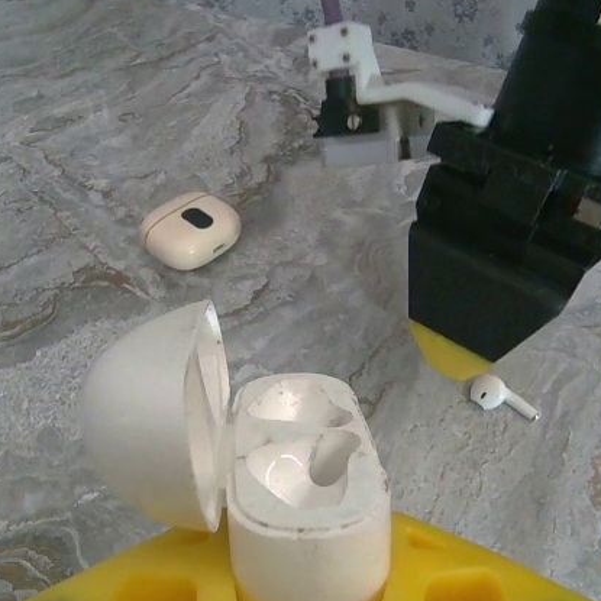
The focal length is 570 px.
Operator: Which statement about distance from the camera is true: the lid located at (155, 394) is nearer or the white earbud located at (490, 393) is nearer?
(A) the lid is nearer
(B) the white earbud is nearer
Robot: A
Operator: In a horizontally flipped copy of this photo, is the white earbud located at (490, 393) to the left or right of the lid?
(A) right
(B) left
Robot: B
Operator: Sliding the lid toward the white earbud located at (490, 393)? Push it left or right, as the camera sees it?
(A) left
(B) right
Robot: B
Operator: Suppose someone insists the white earbud located at (490, 393) is not farther from the camera than the lid. Are they right or wrong?
(A) right
(B) wrong
Robot: B
